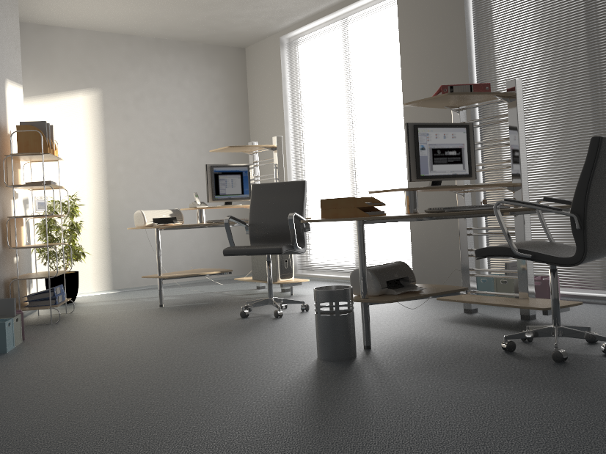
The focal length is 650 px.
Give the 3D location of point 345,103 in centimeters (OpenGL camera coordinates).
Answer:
(45, 134, -700)

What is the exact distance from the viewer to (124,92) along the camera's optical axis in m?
7.49

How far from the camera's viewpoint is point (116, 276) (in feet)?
24.3

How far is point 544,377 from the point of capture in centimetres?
287

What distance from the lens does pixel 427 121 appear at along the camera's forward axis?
5.99m

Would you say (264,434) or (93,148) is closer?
(264,434)

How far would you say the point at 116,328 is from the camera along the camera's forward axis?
15.8 ft

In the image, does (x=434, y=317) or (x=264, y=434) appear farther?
(x=434, y=317)

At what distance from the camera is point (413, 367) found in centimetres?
317

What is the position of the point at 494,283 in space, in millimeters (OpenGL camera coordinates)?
(1475, -435, -5077)

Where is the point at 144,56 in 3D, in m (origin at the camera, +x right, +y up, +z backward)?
(-1.89, 2.02, -7.64)

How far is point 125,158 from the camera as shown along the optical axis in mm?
7488

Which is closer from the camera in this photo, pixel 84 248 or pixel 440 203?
pixel 440 203

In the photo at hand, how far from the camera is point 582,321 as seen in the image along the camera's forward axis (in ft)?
13.5

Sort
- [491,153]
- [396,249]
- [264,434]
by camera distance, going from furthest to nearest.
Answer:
[396,249], [491,153], [264,434]

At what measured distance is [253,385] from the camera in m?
2.98

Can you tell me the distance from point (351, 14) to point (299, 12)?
23.2 inches

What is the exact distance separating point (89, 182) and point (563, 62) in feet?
16.4

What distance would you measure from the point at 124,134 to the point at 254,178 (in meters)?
1.77

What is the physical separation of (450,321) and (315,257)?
11.0 feet

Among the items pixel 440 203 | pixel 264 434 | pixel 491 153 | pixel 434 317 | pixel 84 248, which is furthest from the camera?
pixel 84 248

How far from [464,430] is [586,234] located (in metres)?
1.27

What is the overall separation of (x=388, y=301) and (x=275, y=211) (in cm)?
203
